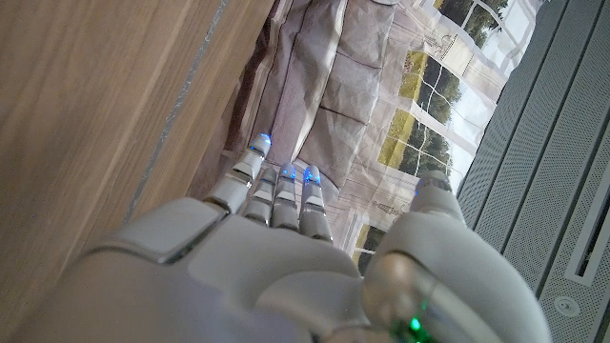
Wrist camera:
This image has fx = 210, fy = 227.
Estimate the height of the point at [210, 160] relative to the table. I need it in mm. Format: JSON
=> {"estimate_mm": 23}
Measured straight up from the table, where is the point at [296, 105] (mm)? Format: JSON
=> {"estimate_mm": 166}
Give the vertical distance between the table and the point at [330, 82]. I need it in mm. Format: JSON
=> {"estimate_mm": 220}
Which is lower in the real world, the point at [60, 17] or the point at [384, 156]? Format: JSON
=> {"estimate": "point at [60, 17]"}
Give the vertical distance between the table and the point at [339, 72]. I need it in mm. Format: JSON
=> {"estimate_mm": 233}
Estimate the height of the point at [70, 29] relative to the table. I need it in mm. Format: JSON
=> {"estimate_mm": 0}
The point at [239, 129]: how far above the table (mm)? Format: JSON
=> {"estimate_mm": 58}
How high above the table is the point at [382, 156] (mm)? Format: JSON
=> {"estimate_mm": 439}
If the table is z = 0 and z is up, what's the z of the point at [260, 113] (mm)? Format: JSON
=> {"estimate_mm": 90}
